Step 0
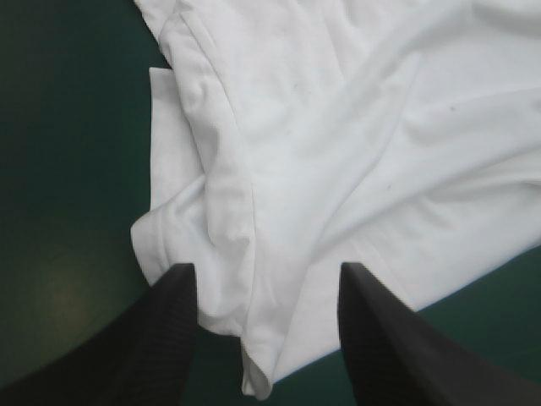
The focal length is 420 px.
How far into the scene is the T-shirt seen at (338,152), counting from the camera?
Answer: 0.301 metres
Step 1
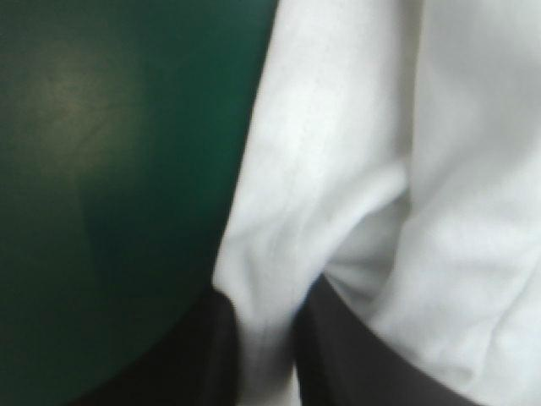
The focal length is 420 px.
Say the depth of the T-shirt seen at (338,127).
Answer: 0.105 metres
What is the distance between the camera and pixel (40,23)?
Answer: 0.099 metres
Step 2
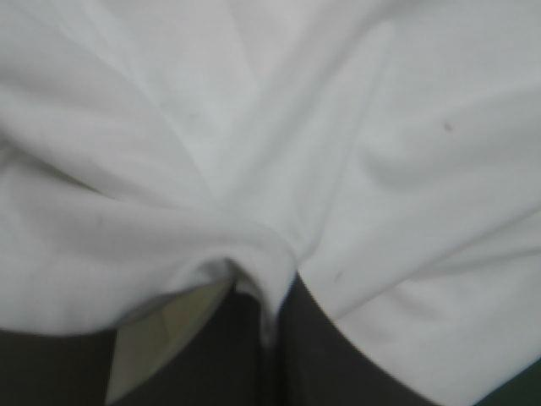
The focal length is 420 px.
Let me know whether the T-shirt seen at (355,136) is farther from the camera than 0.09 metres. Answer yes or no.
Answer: yes
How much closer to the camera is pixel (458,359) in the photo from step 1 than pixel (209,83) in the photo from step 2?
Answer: 0.063 metres
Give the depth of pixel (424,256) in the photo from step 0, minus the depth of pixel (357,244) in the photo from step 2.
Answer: 0.120 metres
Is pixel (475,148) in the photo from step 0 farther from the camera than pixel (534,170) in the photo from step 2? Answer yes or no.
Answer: yes
